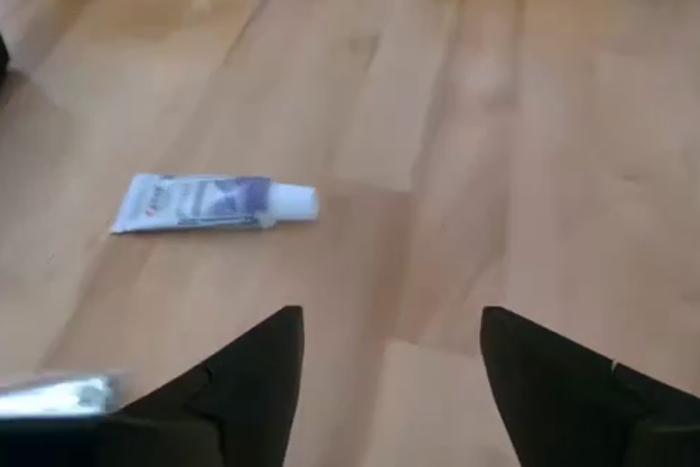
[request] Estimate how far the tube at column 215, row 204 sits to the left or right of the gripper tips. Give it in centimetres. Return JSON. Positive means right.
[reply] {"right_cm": -7.4}
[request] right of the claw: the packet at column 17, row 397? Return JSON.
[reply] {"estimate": false}
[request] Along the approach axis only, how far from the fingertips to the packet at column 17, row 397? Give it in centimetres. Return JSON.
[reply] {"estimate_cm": 4.6}
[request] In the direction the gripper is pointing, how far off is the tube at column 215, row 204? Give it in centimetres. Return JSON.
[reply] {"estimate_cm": 11.0}
